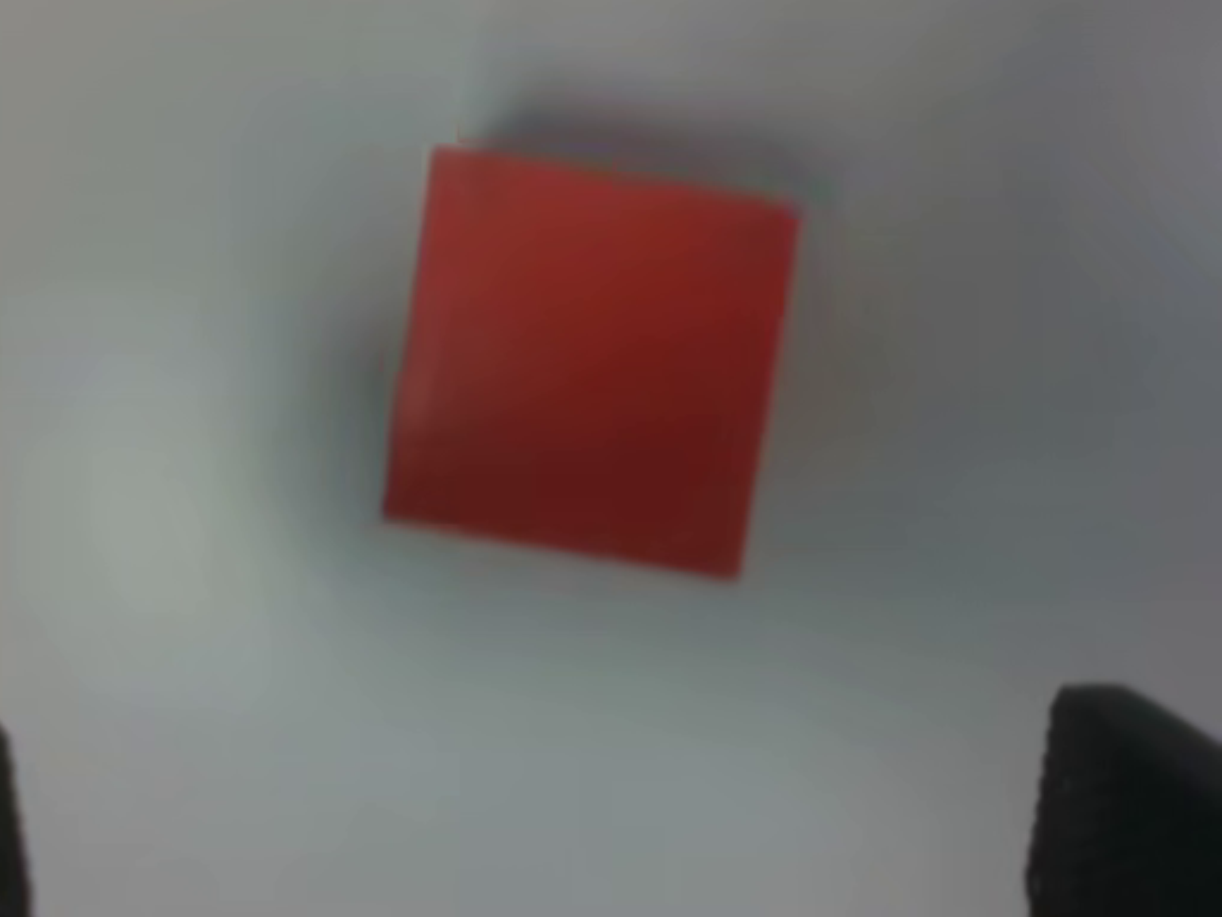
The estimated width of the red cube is 0.04 m.
